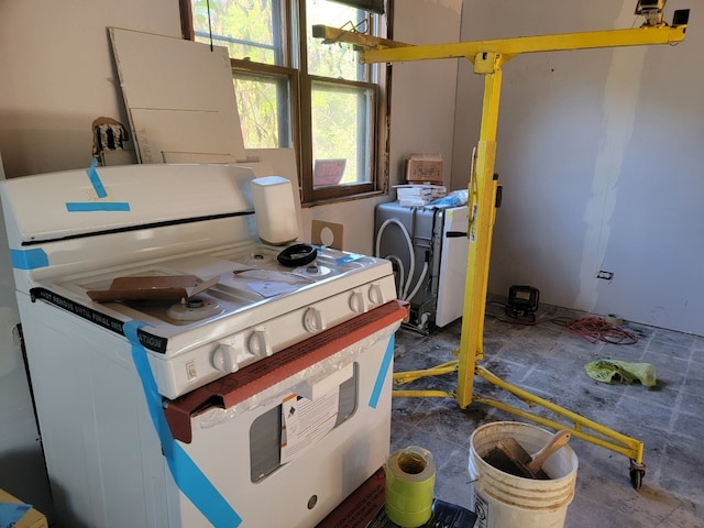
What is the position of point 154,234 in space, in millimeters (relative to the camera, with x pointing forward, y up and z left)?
(1498, 93, 628)

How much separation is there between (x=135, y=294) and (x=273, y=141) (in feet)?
6.19

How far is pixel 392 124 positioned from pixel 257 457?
9.62 ft

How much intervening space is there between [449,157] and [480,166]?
7.61ft

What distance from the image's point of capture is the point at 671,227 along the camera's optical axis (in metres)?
3.58

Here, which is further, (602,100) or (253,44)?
(602,100)

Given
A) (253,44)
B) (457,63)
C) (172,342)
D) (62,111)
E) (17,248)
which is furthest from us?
(457,63)

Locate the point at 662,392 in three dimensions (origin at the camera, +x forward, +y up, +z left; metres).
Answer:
(2.80, -0.76, -1.85)

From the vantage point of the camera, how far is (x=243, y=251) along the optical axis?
168 centimetres

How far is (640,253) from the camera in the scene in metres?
3.73

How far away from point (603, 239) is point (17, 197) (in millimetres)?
3949

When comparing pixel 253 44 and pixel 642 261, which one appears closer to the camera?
pixel 253 44

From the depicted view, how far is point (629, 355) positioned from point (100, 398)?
333 centimetres

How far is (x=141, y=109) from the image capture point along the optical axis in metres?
1.88

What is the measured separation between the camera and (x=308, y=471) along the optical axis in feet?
4.40

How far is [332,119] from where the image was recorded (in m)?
3.24

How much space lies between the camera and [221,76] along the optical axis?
2162 mm

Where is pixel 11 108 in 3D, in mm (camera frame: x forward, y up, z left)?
(1599, 528, 1155)

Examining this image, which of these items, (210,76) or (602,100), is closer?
(210,76)

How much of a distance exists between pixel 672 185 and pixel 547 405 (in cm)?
225

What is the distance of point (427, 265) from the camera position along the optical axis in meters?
3.43

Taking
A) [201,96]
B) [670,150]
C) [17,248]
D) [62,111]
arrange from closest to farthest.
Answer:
[17,248] < [62,111] < [201,96] < [670,150]

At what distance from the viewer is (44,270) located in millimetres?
1267
